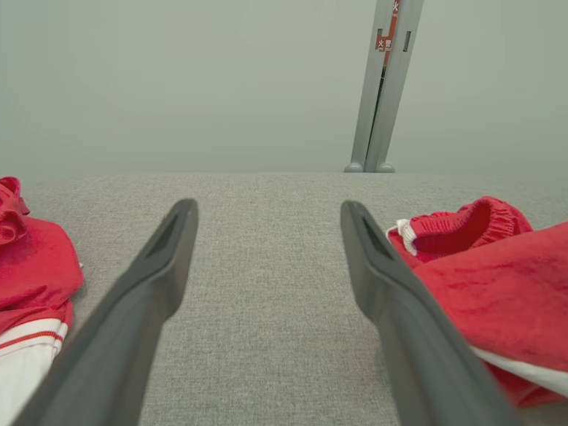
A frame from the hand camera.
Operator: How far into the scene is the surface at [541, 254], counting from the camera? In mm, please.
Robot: ~184 mm
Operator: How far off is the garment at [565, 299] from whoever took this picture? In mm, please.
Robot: ~182 mm
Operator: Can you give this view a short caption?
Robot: Open gripper over a grey tabletop
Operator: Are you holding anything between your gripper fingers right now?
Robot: No, they're empty.
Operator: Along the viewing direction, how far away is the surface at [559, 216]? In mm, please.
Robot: ~377 mm
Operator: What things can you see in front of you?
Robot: I can see red and white fabric items on a grey surface, a pale wall, a metal stand and my two dark gripper fingers.
